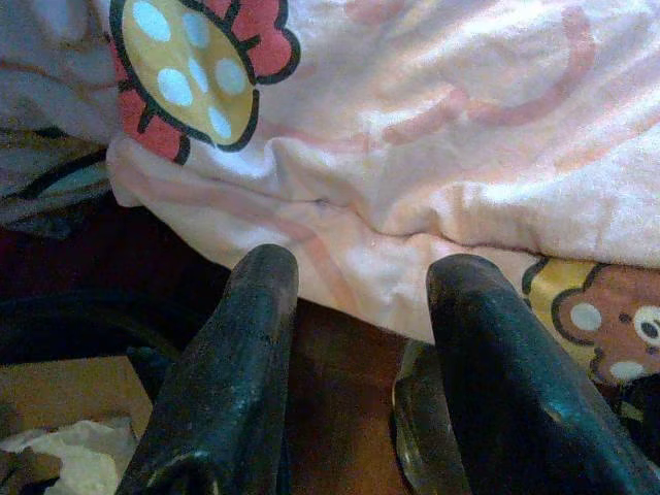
Taking depth into account, the surface at (402, 25) and the surface at (525, 110) are 6.0 centimetres apart.
The nearer to the camera, of the surface at (402, 25) and the surface at (45, 426), is the surface at (402, 25).
The camera sees the surface at (593, 239) at a depth of 14.7 centimetres.
